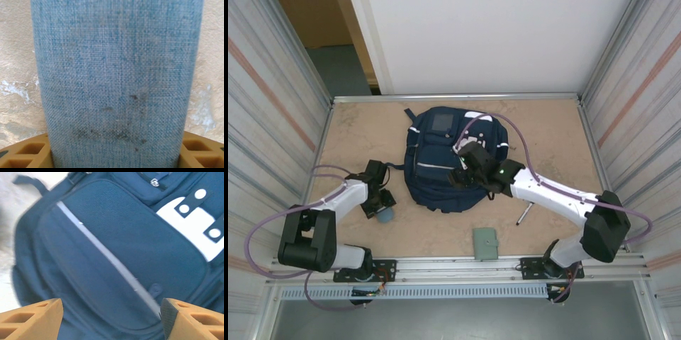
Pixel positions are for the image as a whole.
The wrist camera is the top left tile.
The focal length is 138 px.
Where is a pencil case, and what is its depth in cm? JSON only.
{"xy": [115, 70], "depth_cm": 5.2}
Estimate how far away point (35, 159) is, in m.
0.06
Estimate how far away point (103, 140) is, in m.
0.06
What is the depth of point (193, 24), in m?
0.05
